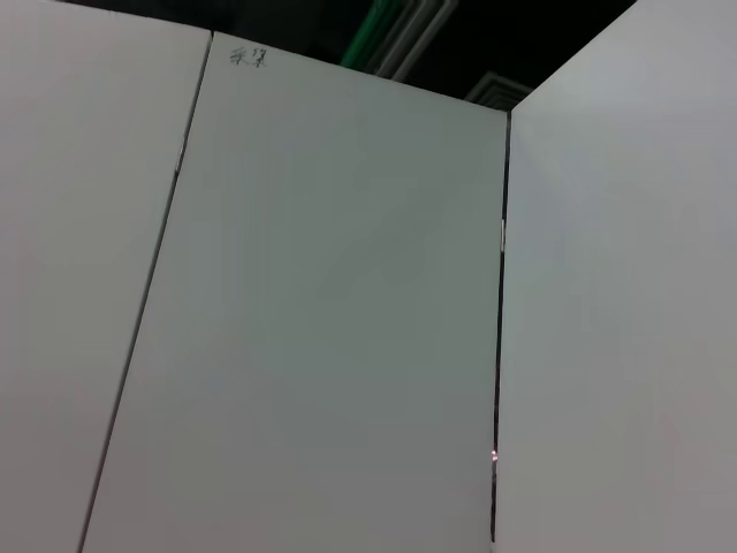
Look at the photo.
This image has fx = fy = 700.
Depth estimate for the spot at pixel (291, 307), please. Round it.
29 in.
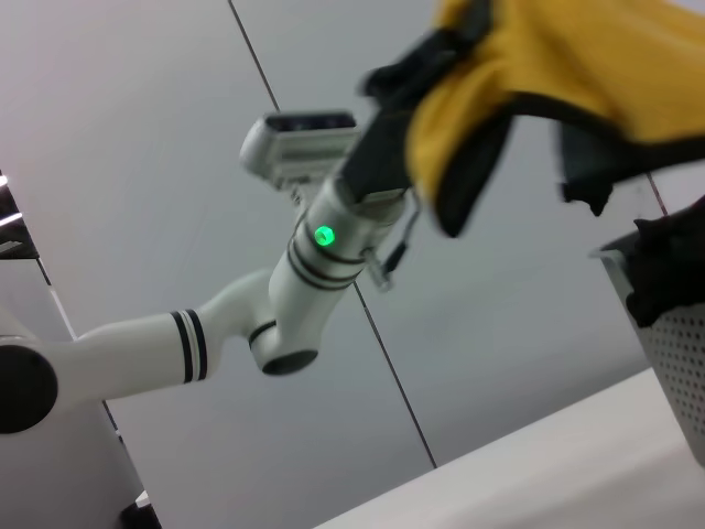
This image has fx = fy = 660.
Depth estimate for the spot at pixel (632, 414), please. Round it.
28 in.
